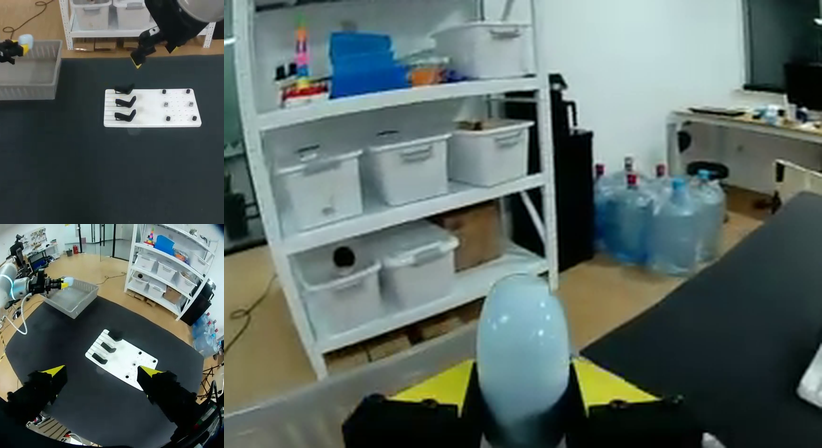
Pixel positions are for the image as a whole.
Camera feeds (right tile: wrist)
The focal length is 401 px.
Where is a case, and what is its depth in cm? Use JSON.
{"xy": [523, 358], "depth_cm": 9.5}
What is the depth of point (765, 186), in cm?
279.7
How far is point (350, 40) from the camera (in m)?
1.18
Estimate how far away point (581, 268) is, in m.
2.06
